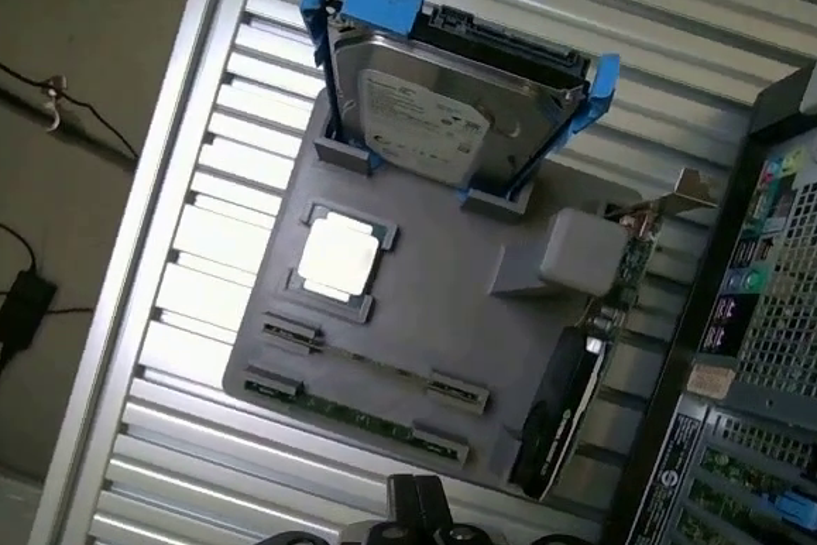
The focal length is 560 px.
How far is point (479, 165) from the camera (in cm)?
29.2
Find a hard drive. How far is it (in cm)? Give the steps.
Location: (463, 102)
Edges: (331, 54), (560, 135)
Apparent size = sqrt((560 - 331)**2 + (135 - 54)**2) = 243 px
Real size ~ 10.0 cm
Depth = focal length * real size / apparent size = 560 * 10.0 / 243 = 23.0 cm
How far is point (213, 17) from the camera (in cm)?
36.1
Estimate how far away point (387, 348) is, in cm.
35.2
